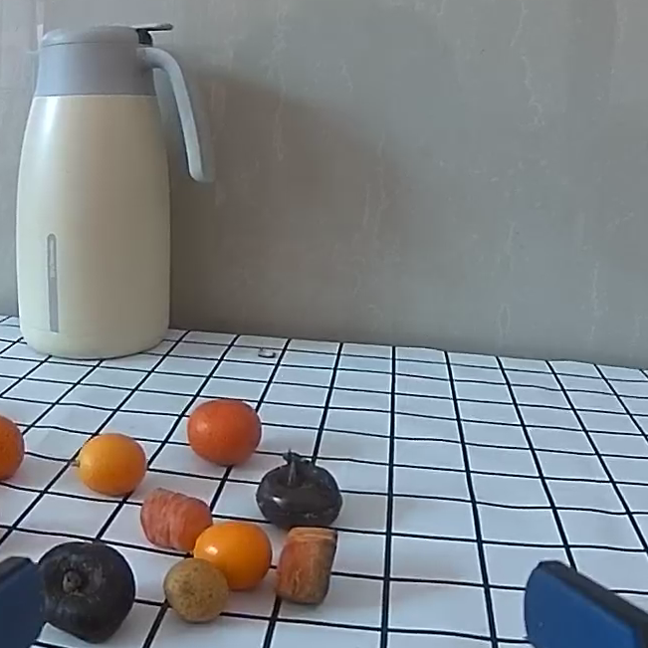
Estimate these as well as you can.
Is the small brown fruit at (197, 587) too wide relative to a 1 cm gripper opening?
Options: Yes | No
=> Yes
Should the small brown fruit at (197, 587) go left or right if it is to be horizontally centred in this photo?
Options: left | right
=> right
